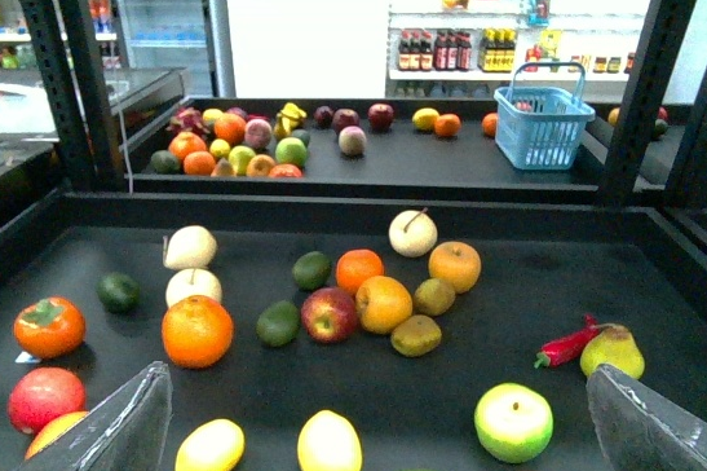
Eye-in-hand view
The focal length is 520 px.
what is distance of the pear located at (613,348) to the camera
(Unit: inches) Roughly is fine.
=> Maybe 26 in.
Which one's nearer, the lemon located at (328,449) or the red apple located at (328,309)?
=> The lemon is nearer the lens.
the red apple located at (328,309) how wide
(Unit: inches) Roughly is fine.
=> roughly 3 in
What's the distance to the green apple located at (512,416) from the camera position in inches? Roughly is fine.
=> Maybe 22 in.
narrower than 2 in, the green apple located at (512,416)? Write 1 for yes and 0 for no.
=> 0
